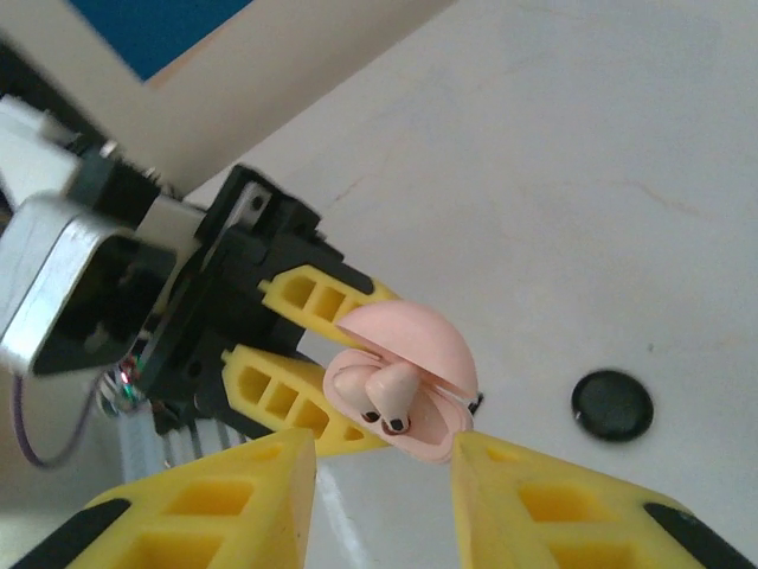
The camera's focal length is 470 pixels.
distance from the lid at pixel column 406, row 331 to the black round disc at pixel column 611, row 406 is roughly two hundred thirty-eight millimetres
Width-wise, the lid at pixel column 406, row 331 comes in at sixteen millimetres.
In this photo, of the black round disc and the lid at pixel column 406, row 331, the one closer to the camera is the lid.
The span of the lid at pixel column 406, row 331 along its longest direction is thirty-seven millimetres.
